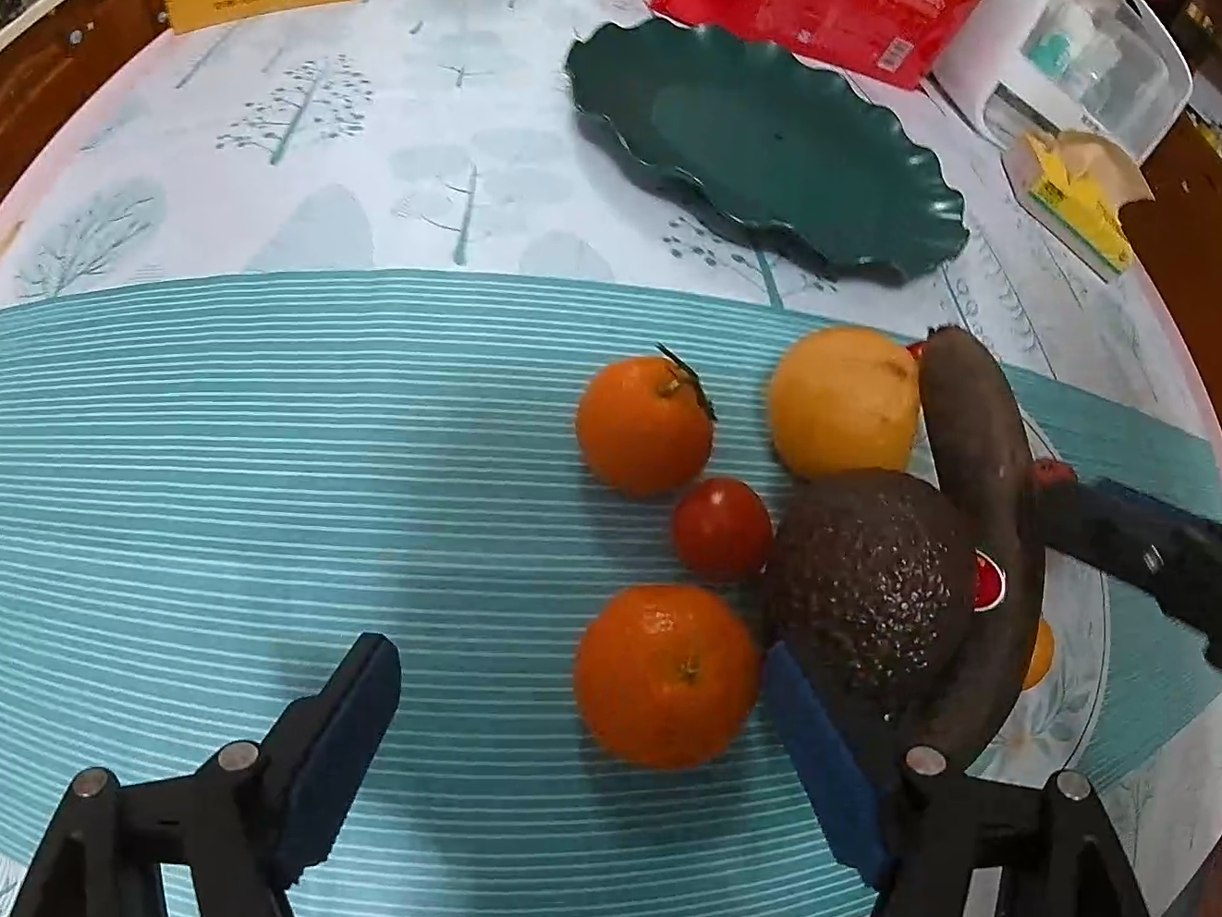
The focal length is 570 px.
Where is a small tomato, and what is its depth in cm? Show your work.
Pixel: (720, 527)
Edges: (685, 569), (759, 495)
Size in pixels = √((759 − 685)² + (569 − 495)²) = 105 px
True size ≈ 2.9 cm
Depth = focal length × true size ÷ size in pixels = 570 × 2.9 ÷ 105 = 15.7 cm
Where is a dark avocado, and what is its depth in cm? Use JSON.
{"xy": [873, 590], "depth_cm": 11.8}
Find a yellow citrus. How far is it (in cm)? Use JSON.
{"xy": [843, 402], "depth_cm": 14.7}
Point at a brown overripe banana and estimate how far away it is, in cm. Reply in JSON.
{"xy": [986, 534], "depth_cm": 12.9}
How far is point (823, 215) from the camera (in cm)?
24.1
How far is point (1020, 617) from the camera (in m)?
0.12
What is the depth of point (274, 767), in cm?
6.4
